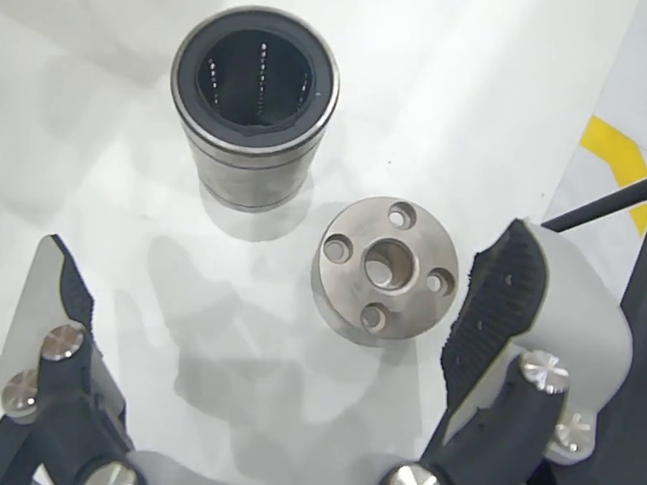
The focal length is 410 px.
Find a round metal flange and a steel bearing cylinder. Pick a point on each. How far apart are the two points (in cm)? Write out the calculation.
Round metal flange: pixel (383, 261), depth ≈ 17.9 cm
Steel bearing cylinder: pixel (254, 83), depth ≈ 15.3 cm
Gap across the image ≈ 8.9 cm
Depth gap = 17.9 - 15.3 = 2.6 cm
Distance = sqrt(gap across the image^2 + depth gap^2) = sqrt(8.9^2 + 2.6^2) = 9.3 cm
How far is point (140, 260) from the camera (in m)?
0.180
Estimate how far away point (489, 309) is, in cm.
8.7
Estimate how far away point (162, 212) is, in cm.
18.4
